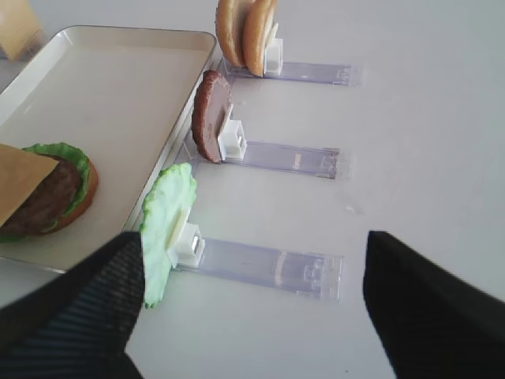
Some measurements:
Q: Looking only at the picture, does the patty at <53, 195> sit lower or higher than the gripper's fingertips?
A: Higher.
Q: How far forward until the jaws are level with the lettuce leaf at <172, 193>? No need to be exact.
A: About 17 centimeters.
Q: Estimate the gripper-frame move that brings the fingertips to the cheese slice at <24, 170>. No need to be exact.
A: Left 22 centimeters / down 6 centimeters / forward 25 centimeters.
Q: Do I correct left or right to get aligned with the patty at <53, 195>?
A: Left.
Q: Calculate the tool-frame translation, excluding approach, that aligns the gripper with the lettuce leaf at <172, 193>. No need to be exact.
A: Left 6 centimeters / down 6 centimeters.
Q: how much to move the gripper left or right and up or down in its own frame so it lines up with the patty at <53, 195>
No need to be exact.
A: Left 19 centimeters / down 8 centimeters.
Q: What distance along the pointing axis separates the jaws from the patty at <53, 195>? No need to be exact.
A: About 23 centimeters.
